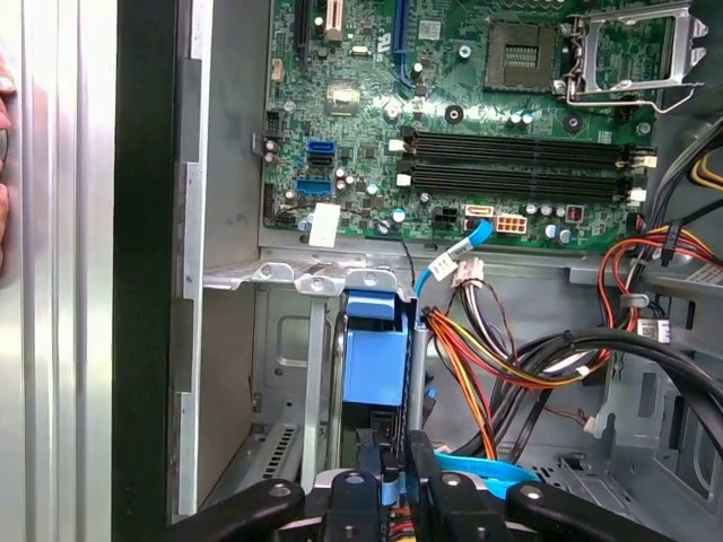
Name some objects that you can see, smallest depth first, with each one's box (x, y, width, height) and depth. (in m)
- blue plastic drive bracket: [343, 290, 66, 116], 0.159 m
- black cable bundle: [533, 329, 190, 127], 0.204 m
- metal CPU socket bracket: [560, 1, 148, 112], 0.273 m
- black RAM slot: [294, 0, 18, 71], 0.277 m
- black RAM slot: [402, 126, 228, 45], 0.283 m
- black RAM slot: [402, 164, 226, 37], 0.285 m
- green motherboard: [262, 0, 408, 252], 0.287 m
- white cable connector: [452, 257, 33, 31], 0.293 m
- metal computer case: [169, 0, 554, 540], 0.316 m

